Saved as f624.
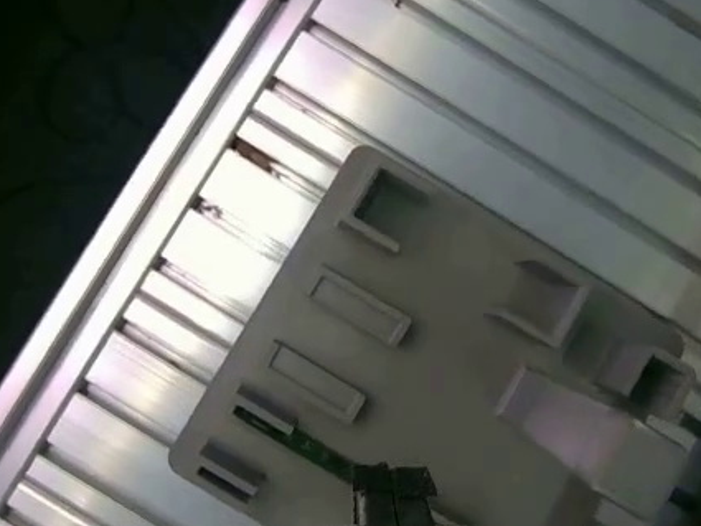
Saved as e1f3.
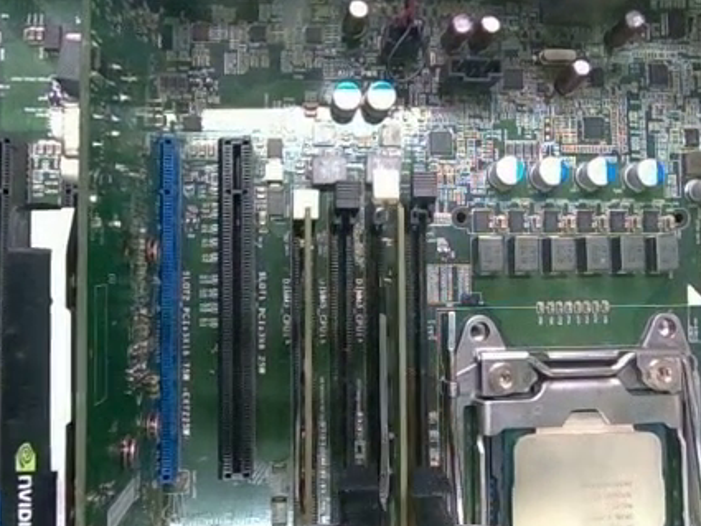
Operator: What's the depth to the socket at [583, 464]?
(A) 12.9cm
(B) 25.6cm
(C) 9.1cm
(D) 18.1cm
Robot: D
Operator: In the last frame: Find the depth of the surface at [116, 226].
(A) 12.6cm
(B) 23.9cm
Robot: A
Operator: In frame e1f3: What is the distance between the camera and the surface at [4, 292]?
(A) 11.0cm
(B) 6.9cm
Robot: A
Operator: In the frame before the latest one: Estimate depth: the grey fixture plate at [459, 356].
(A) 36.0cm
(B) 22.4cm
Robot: A
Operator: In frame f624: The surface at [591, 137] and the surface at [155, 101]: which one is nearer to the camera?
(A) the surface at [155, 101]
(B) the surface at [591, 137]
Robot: B
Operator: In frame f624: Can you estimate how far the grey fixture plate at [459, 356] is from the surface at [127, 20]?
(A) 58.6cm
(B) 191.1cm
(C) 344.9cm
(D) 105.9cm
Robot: D
